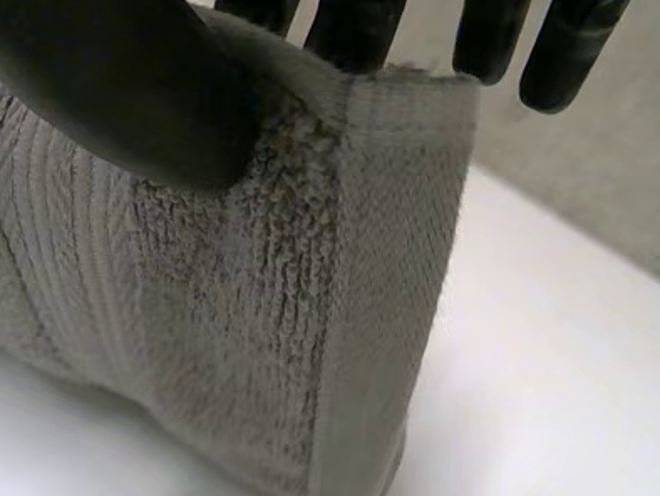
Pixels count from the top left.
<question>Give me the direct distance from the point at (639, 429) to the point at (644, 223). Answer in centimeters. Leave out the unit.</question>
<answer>24.6</answer>
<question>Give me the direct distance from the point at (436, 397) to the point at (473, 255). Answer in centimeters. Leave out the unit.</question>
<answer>16.8</answer>
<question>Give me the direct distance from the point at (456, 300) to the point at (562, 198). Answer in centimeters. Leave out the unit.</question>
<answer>24.1</answer>
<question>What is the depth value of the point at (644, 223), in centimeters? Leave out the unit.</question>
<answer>63.1</answer>
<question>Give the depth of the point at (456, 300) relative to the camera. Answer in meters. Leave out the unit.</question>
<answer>0.482</answer>
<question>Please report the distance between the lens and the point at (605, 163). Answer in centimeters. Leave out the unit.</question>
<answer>63.4</answer>
